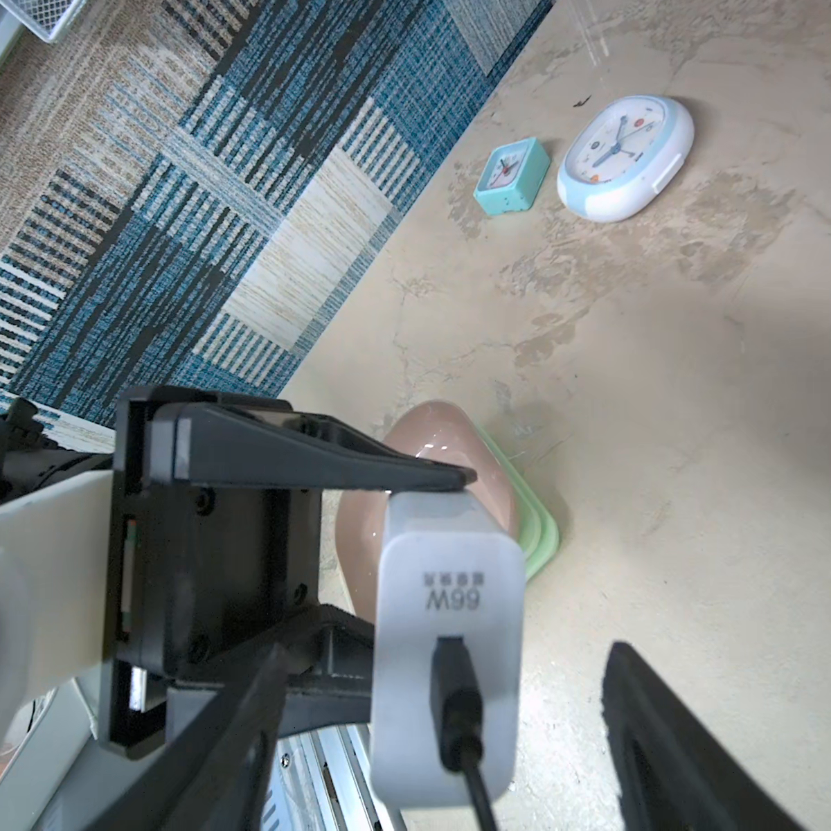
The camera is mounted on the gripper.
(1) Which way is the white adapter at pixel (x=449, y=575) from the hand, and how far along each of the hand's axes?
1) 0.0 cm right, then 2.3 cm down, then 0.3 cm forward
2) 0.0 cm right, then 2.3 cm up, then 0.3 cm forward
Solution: 2
